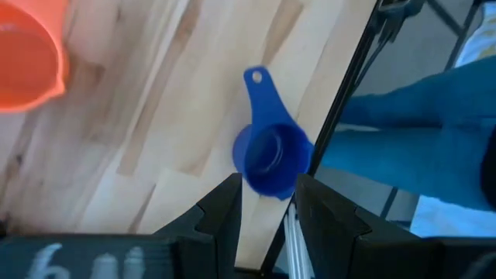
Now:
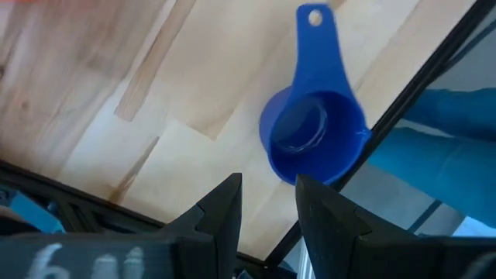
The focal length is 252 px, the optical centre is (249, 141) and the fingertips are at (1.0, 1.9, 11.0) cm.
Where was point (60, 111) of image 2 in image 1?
[72, 181]
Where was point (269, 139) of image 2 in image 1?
[244, 165]
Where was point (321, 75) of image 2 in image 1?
[270, 113]
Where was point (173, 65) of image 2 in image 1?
[159, 127]
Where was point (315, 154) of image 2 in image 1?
[279, 170]
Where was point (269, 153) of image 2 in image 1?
[245, 176]
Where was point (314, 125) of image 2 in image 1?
[273, 149]
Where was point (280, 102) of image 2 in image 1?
[246, 136]
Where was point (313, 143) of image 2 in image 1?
[276, 162]
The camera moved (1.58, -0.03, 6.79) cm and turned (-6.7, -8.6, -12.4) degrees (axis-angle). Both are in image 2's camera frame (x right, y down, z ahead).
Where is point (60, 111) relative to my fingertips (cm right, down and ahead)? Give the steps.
Same point in image 1: (72, 181)
Lens distortion: small
Corrected for the turn = (72, 181) rotated by (6.7, 8.6, 12.4) degrees = (123, 118)
Disparity in x = 123 - 60 = 63 px
Pixels from centre = 123 - 249 = -126 px
Depth = (focal length * move right - pixels from centre * move ahead) / disparity = (252 * 1.58 - (-126) * 6.79) / 63 = (398.16 - (-855.54)) / 63 = 1253.7 / 63 = 19.9 cm
Right of the camera ≈ -15.1 cm
Down from the camera ≈ -2.4 cm
From the fingertips = (right, down, depth) - fingertips = (-15.1, -2.4, 19.9) - (1.0, 1.9, 11.0) = (-16.1, -4.3, 8.9) cm
If I closed now, would that point be between the fingertips? no
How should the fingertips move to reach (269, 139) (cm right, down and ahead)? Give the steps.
Same point in image 1: (244, 165)
Lens distortion: small, but there's too little parallax to triangulate reliably
Depth ≈ 19.6 cm
Right of the camera = (x - centre x) * depth / focal length = (269 - 249) * 19.6 / 252 = 1.6 cm
Down from the camera = (y - centre y) * depth / focal length = (139 - 141) * 19.6 / 252 = -0.2 cm
From the fingertips = (right, down, depth) - fingertips = (1.6, -0.2, 19.6) - (1.0, 1.9, 11.0) = (0.6, -2.1, 8.6) cm
If I closed now, would that point be between the fingertips? no
